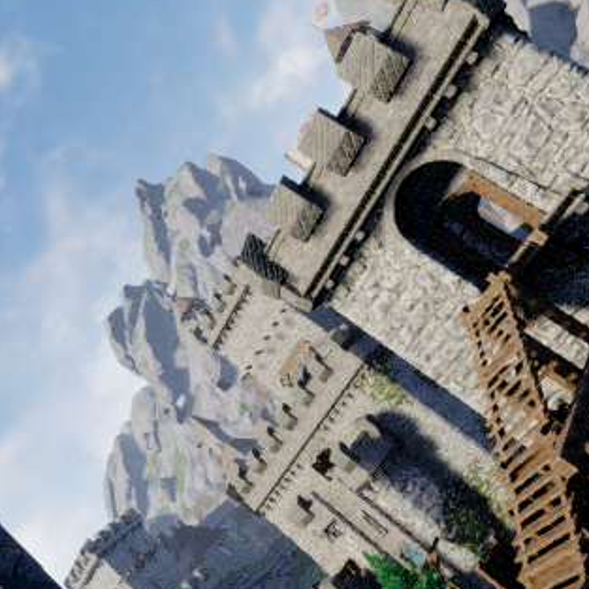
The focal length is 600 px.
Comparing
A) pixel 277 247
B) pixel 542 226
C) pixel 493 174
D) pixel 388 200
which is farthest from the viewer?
pixel 277 247

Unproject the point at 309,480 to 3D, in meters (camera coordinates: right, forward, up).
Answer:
(1.08, 55.12, -17.34)

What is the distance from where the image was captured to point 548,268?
1923 cm

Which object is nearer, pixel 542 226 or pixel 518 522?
pixel 518 522

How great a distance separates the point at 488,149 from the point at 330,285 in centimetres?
640

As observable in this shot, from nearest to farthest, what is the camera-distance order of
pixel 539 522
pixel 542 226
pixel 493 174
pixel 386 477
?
pixel 539 522 → pixel 542 226 → pixel 493 174 → pixel 386 477

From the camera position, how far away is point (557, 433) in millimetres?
12766

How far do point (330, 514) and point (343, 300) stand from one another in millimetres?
33772

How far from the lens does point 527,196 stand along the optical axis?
19042 mm

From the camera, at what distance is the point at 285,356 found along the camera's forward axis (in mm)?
66184

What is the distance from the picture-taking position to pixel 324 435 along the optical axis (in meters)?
53.7

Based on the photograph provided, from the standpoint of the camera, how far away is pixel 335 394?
52127 millimetres

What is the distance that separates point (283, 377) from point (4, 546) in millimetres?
64375

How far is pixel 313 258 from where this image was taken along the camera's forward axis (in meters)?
21.7

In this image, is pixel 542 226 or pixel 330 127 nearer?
pixel 542 226

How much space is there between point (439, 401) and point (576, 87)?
3621 centimetres

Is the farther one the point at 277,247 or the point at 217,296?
the point at 217,296

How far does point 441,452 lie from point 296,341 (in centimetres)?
2085

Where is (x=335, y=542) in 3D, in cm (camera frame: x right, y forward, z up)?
(353, 5513, -2312)

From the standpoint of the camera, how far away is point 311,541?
5619cm

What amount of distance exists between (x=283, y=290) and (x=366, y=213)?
4.07 metres

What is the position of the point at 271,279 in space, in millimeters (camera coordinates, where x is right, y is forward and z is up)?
(-966, 21968, 468)

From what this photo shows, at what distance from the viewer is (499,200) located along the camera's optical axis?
20391 millimetres
